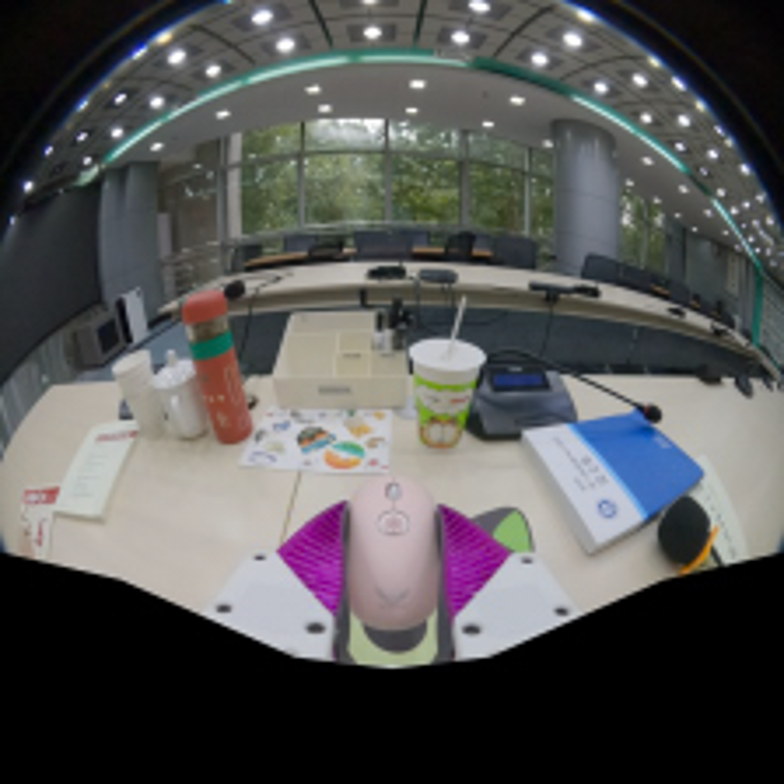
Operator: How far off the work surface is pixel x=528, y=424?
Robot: 1.9 cm
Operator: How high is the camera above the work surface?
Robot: 27.9 cm
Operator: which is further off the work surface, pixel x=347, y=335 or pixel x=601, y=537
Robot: Pixel x=347, y=335
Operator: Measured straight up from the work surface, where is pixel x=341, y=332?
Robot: 9.5 cm
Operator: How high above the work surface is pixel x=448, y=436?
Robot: 3.0 cm
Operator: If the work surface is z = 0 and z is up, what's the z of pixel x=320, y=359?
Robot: 6.1 cm
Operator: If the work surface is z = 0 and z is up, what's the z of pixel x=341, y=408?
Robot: 0.0 cm
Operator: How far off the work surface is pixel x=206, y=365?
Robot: 13.0 cm
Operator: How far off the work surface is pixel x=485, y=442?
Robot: 0.0 cm
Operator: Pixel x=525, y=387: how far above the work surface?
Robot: 4.5 cm
